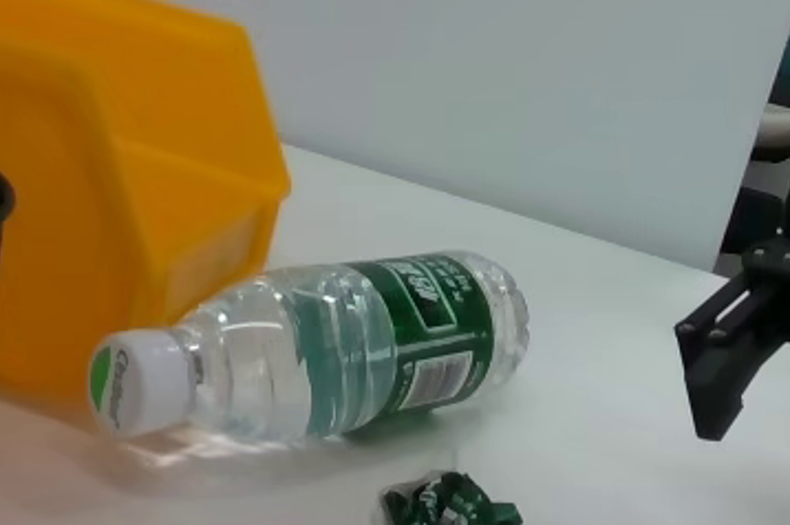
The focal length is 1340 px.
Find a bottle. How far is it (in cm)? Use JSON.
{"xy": [305, 354], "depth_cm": 44.7}
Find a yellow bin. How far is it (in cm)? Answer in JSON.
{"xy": [140, 89], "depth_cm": 55.3}
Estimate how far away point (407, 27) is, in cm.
84.8
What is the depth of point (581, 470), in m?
0.510
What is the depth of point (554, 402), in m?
0.567
